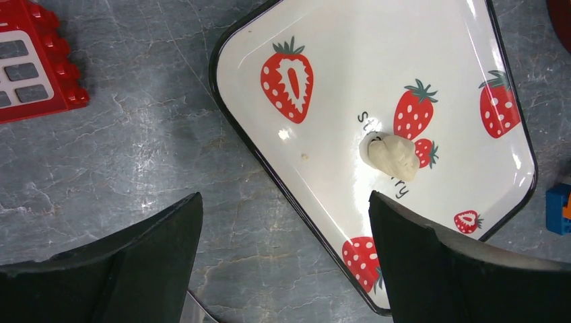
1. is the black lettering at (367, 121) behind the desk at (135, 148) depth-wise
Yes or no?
Yes.
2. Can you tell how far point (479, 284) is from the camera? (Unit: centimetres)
About 6.4 centimetres.
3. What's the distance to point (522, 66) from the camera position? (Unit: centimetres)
About 32.7 centimetres.
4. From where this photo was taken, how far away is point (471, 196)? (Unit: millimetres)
About 348 millimetres.
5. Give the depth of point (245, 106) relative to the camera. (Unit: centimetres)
About 24.1 centimetres.
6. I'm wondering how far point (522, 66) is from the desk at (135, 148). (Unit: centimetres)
About 40.8 centimetres.
